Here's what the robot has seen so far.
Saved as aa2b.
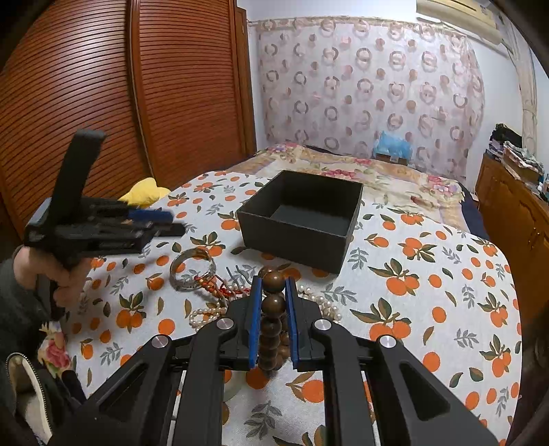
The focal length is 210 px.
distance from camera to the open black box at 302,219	32 cm
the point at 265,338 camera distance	12 cm
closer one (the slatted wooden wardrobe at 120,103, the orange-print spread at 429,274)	The orange-print spread
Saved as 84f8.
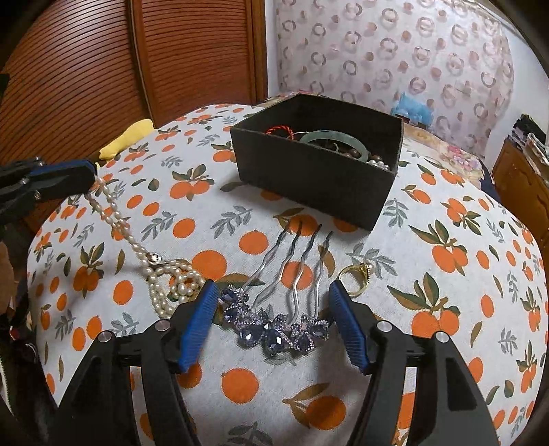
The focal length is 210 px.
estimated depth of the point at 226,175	21 cm
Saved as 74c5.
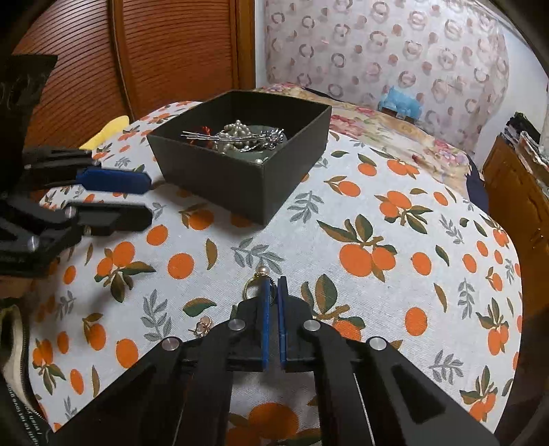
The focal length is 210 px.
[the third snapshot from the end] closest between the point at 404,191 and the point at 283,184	The point at 283,184
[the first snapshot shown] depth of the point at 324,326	8 cm
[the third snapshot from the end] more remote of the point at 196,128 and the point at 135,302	The point at 196,128
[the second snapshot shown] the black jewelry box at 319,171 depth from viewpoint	14 cm
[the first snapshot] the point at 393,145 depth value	163 cm
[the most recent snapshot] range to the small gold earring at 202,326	12 cm
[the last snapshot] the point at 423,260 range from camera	14 cm
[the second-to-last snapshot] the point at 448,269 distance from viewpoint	12 cm
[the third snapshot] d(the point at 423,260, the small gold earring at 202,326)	17 cm
